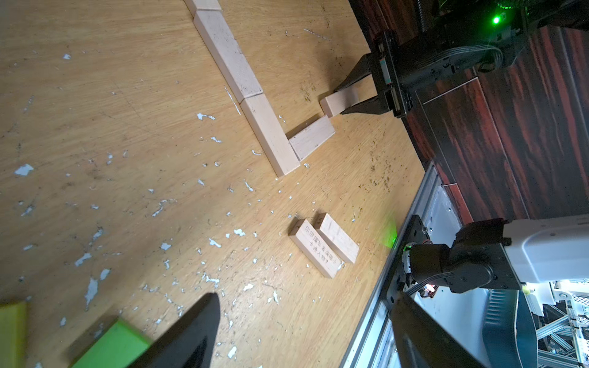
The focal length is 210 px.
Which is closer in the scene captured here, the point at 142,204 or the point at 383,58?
the point at 142,204

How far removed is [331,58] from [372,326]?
41.1 centimetres

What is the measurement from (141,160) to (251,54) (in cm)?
17.5

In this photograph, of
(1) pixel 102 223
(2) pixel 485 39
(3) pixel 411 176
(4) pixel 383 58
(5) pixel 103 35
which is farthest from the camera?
(3) pixel 411 176

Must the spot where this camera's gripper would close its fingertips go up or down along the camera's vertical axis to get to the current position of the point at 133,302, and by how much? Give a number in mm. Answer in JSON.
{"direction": "down", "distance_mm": 28}

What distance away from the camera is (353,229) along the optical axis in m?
0.31

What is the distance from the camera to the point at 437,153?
55.1 cm

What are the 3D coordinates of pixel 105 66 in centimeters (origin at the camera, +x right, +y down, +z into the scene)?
(-15.5, -8.8, 16.3)

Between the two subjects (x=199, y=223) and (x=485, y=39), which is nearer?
(x=199, y=223)

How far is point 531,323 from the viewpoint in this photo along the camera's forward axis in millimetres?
604

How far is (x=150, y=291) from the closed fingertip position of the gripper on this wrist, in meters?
0.13

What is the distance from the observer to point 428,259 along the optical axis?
1.087 feet

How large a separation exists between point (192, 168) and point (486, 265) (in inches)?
14.22

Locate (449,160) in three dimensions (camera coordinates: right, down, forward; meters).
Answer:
(0.392, -0.063, 0.544)

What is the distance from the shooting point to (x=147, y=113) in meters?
0.17

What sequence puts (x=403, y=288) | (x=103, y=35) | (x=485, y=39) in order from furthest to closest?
(x=403, y=288) → (x=485, y=39) → (x=103, y=35)

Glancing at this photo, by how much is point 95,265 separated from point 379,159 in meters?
0.41

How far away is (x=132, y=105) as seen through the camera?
6.66 inches

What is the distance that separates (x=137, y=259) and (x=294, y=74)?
274 mm

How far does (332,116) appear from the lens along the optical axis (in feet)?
1.10

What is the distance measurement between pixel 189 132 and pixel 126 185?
6.6 cm

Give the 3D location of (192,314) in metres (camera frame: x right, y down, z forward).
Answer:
(-0.041, 0.046, 0.078)

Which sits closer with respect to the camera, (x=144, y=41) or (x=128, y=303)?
(x=128, y=303)

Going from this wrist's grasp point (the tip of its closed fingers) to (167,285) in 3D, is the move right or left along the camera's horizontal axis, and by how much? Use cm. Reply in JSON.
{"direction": "left", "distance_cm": 10.4}

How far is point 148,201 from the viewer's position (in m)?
0.16

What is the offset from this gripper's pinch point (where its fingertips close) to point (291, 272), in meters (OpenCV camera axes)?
(-0.011, 0.041, 0.138)

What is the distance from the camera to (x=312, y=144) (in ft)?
0.91
